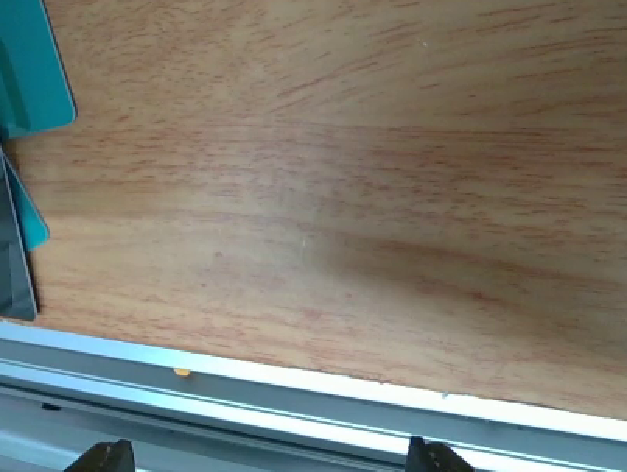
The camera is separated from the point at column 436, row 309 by 0.126 metres.
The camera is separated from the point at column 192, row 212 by 0.137 metres.
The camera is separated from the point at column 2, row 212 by 0.152 metres.
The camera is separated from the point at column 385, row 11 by 0.111 metres.
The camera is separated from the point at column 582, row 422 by 0.143 metres.
